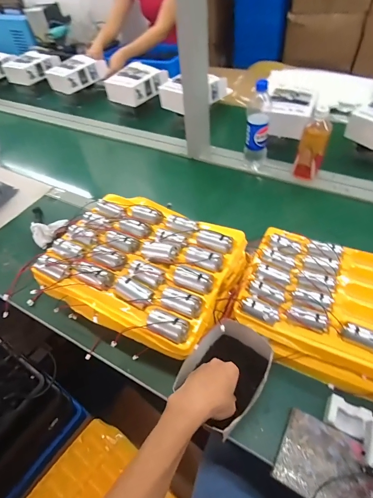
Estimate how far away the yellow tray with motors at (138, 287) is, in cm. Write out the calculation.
Edges: (52, 242), (221, 317)
True size ≈ 34.9 cm
Size in the image = √((221 - 52)² + (317 - 242)²) = 185 px
Focal length ≈ 290 px
Depth = focal length · true size / size in the image = 290 · 34.9 / 185 = 54.7 cm
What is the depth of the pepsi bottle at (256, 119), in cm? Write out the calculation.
Edges: (260, 78), (254, 171)
True size ≈ 25.4 cm
Size in the image = √((260 - 254)² + (171 - 78)²) = 93 px
Depth = focal length · true size / size in the image = 290 · 25.4 / 93 = 79.2 cm
